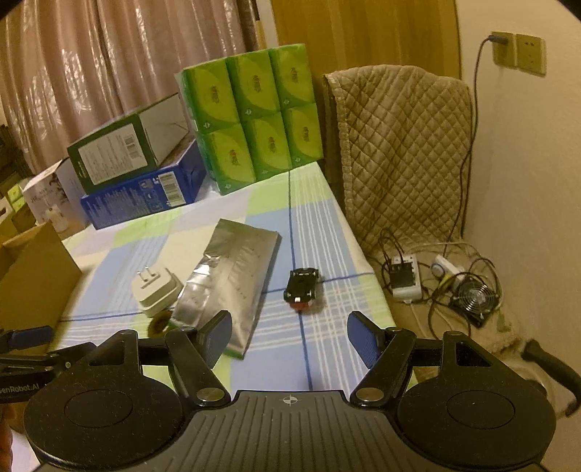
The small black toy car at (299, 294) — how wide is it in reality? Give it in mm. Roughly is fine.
32 mm

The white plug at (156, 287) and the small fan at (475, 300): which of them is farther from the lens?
The small fan

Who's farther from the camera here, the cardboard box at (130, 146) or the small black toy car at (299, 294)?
The cardboard box

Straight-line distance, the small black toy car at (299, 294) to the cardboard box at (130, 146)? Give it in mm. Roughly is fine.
420 mm

